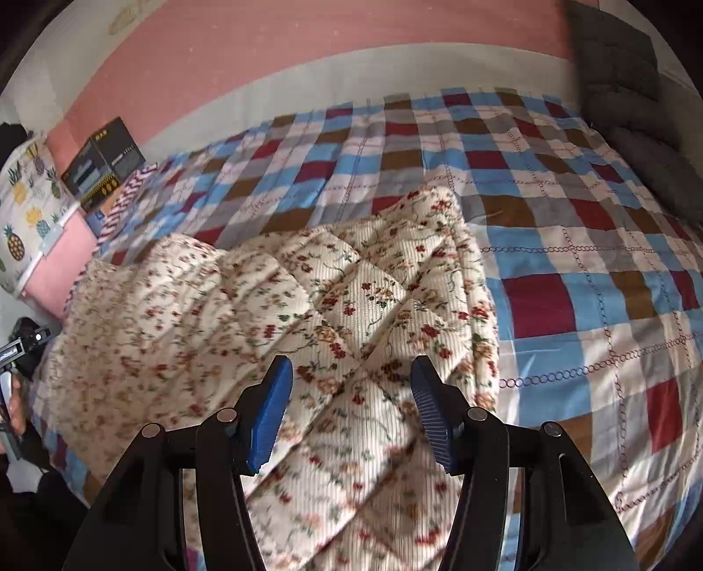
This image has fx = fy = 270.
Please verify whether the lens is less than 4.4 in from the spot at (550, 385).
Nope
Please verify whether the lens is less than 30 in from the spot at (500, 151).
Yep
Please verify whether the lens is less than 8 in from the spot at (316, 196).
Nope
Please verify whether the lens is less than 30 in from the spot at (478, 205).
Yep
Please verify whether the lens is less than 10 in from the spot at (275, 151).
Nope
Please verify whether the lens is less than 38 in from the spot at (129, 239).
Yep
